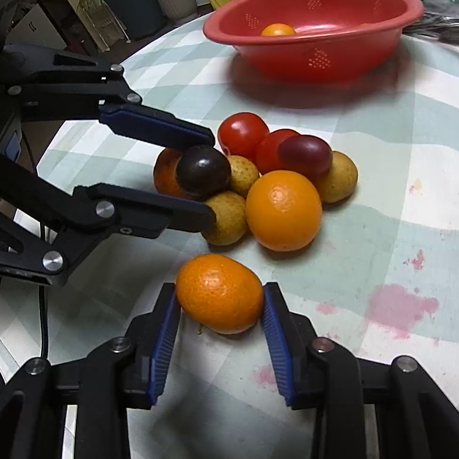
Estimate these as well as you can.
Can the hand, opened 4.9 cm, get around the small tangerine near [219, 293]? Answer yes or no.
yes
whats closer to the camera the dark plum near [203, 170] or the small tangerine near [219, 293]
the small tangerine
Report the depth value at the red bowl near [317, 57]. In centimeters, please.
~16.5 cm
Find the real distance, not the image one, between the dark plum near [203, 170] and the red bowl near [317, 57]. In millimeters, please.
~118 mm
